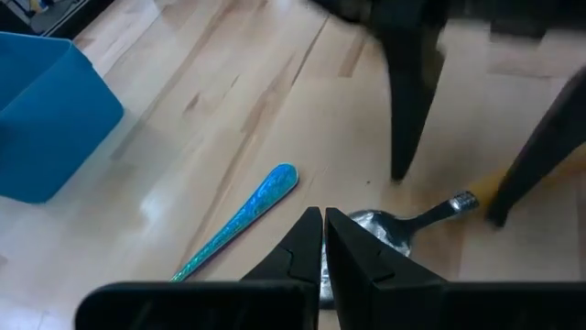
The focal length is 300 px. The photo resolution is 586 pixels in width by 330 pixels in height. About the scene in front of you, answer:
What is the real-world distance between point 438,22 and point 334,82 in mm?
97

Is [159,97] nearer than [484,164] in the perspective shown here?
No

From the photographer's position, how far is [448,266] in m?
0.140

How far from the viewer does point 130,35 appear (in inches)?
14.25

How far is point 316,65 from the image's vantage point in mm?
241

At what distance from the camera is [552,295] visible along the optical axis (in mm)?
35

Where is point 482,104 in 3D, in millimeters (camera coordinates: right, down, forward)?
(116, -39, 182)

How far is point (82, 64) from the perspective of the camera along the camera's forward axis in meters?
0.230

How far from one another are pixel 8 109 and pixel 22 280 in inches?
4.62

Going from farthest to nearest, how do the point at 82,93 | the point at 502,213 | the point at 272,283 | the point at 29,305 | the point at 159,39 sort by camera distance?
the point at 159,39 > the point at 82,93 > the point at 29,305 > the point at 502,213 > the point at 272,283

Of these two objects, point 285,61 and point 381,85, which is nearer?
point 381,85

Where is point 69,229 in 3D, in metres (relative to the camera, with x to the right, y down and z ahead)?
(-0.168, 0.046, 0.218)

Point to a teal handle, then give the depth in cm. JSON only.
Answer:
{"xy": [261, 198], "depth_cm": 18.0}

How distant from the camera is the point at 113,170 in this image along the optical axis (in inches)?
9.41

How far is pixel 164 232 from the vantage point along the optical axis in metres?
0.194

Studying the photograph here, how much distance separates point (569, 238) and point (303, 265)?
141 mm

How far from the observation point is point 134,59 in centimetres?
32.8

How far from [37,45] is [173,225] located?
0.713 ft
